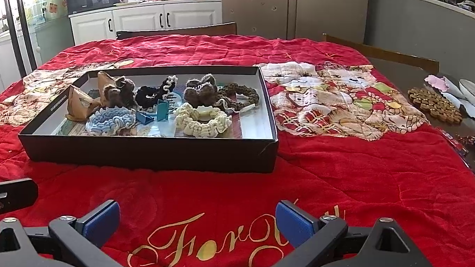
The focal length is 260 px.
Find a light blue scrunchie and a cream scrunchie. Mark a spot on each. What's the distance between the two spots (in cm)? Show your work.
Light blue scrunchie: pixel (106, 122), depth ~ 31.8 cm
Cream scrunchie: pixel (187, 117), depth ~ 31.6 cm
Difference across the image ~ 10.5 cm
Depth difference = 31.8 - 31.6 = 0.2 cm
Total distance = sqrt(difference across the image**2 + depth difference**2) = sqrt(10.5**2 + 0.2**2) = 10.5 cm
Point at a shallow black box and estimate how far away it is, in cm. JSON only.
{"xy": [156, 153], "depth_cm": 26.8}
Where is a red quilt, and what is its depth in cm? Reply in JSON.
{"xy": [183, 221], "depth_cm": 22.3}
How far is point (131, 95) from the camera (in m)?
0.388
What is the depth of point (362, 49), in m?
0.741
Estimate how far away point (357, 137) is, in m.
0.311
